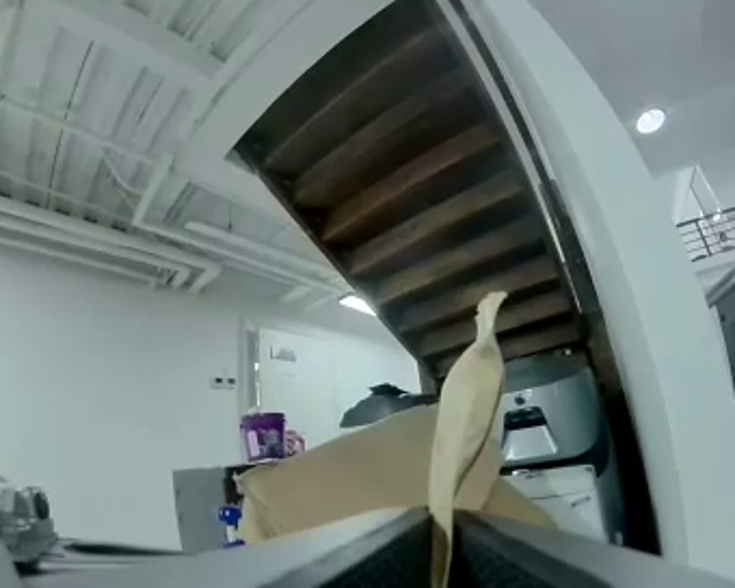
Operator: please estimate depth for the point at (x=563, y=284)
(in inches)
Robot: 65.1
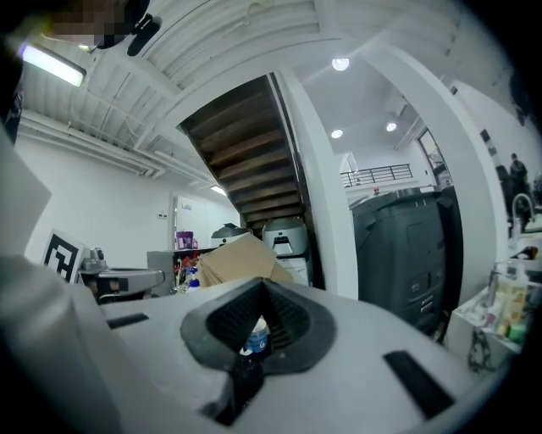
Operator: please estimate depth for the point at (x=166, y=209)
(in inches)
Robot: 87.8
